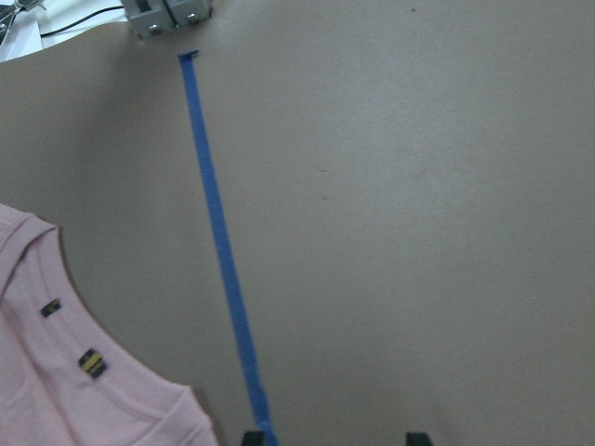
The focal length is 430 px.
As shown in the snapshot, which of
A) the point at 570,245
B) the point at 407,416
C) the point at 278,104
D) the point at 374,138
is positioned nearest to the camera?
the point at 407,416

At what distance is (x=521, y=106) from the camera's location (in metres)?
0.30

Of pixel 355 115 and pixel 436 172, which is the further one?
pixel 355 115

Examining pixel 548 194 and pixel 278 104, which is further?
pixel 278 104

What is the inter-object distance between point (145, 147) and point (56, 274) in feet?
0.36

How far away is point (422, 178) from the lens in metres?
0.28

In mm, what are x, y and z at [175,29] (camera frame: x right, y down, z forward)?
(-105, -163, 364)

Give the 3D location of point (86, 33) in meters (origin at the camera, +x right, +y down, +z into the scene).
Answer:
(-0.186, -0.165, 0.376)

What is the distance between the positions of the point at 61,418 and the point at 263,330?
12.8 centimetres

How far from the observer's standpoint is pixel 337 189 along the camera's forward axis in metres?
0.29

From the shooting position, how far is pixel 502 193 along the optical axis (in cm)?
27.3

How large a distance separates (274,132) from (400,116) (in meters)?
0.09

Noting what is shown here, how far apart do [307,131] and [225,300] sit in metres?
0.13

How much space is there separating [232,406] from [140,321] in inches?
3.14

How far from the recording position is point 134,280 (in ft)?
0.93

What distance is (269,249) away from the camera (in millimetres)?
279

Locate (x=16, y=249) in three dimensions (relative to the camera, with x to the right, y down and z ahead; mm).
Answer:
(-197, 19, 299)

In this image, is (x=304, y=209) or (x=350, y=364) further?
(x=304, y=209)

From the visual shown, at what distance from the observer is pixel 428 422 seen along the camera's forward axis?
0.749 feet

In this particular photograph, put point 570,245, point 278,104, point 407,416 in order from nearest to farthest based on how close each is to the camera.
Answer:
point 407,416 → point 570,245 → point 278,104

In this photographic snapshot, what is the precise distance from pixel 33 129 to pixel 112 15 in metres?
0.28

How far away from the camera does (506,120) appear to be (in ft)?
0.96

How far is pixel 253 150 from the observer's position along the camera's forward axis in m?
0.31
